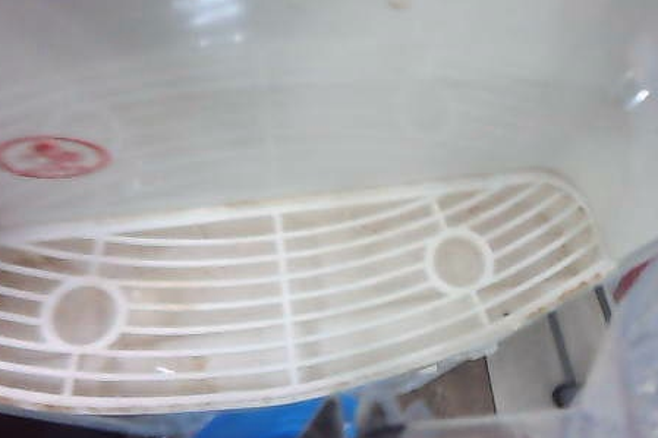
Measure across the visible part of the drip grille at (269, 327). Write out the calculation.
Actual size ≈ 6.4 cm
Endpoints: (255, 206), (278, 403)
Apparent size = √((278 − 255)² + (403 − 206)²) = 198 px
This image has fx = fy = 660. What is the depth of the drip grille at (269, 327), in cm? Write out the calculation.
Depth = focal length × actual size ÷ apparent size = 660 × 6.4 ÷ 198 = 21.3 cm
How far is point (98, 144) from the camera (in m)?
0.171
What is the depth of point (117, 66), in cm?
14.1
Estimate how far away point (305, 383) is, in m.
0.213
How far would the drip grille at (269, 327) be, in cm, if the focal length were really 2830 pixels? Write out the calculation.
Depth = focal length × actual size ÷ apparent size = 2830 × 6.4 ÷ 198 = 91.5 cm
